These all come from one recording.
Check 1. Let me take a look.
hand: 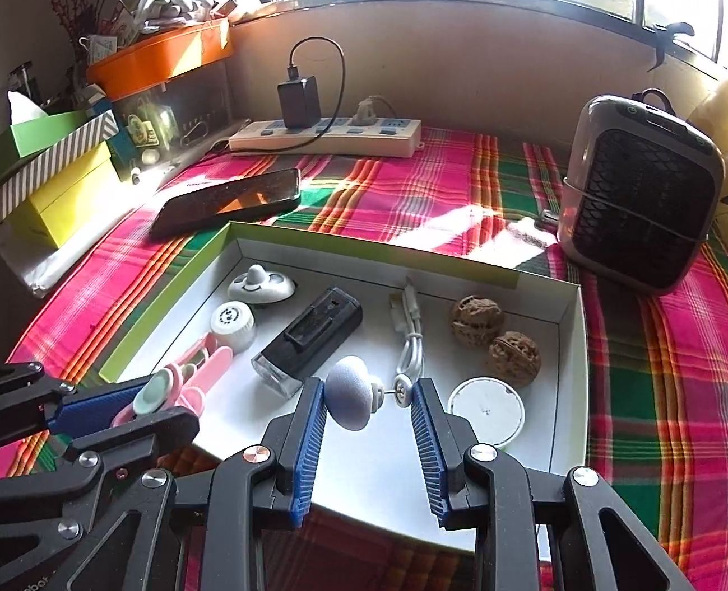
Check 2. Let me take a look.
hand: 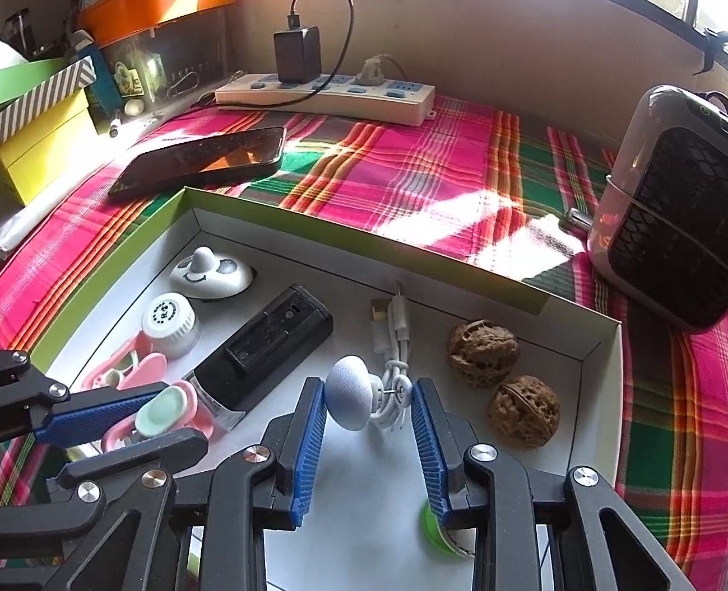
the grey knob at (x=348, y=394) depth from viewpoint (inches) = 4.2
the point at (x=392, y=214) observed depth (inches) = 8.3
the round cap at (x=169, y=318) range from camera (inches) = 5.5
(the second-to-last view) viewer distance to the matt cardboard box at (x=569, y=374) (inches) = 6.0
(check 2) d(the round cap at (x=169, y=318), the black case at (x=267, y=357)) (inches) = 2.1
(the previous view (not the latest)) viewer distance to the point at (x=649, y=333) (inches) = 7.1
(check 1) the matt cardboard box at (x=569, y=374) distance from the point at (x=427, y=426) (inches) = 4.2
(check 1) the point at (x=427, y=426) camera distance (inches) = 3.6
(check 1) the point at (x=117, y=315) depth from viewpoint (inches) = 9.1
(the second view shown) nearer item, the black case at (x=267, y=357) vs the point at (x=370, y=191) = black case at (x=267, y=357)
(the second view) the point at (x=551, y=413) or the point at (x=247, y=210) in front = point at (x=551, y=413)
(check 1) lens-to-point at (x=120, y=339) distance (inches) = 8.4
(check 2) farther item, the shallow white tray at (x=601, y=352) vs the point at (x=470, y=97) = point at (x=470, y=97)
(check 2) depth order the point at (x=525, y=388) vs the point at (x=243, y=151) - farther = point at (x=243, y=151)
